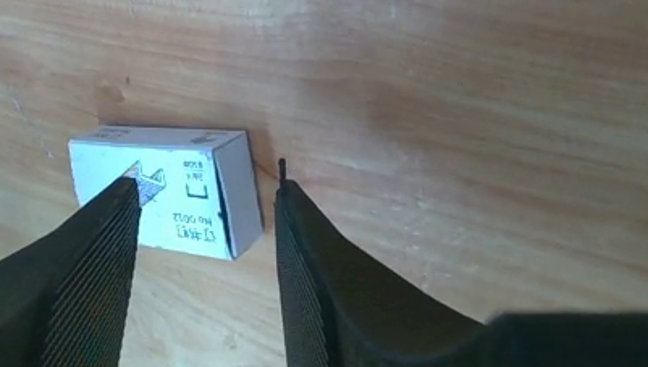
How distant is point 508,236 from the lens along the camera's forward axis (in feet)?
0.524

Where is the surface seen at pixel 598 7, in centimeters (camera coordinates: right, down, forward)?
(5.0, -3.3, 13.2)

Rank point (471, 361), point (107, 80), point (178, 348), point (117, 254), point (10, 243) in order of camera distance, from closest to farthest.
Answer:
1. point (471, 361)
2. point (117, 254)
3. point (107, 80)
4. point (178, 348)
5. point (10, 243)

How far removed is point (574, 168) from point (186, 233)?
95mm

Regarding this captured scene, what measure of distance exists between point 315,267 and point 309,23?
0.081 m

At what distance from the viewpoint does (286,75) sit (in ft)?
0.555

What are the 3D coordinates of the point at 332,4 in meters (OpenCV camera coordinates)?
(0.002, -0.041, 0.156)

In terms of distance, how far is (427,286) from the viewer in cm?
17.5

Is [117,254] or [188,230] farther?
[188,230]

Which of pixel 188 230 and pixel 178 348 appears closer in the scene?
pixel 188 230

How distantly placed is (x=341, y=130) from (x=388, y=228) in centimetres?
2.6

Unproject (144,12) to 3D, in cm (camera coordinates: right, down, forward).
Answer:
(-4.9, -4.7, 18.2)

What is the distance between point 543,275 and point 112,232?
0.095m

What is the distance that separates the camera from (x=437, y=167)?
0.161 metres

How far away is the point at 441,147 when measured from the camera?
0.158 metres

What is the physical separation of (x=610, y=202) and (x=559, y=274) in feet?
0.066

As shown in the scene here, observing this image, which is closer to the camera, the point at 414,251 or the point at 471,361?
the point at 471,361

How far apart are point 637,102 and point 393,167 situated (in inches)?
2.07

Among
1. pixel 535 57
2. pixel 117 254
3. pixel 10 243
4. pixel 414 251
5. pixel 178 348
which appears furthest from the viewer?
pixel 10 243

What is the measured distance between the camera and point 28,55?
0.213 m

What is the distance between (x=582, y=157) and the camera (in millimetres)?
145

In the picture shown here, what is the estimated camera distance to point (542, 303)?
0.163 meters

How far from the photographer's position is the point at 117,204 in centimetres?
12.2
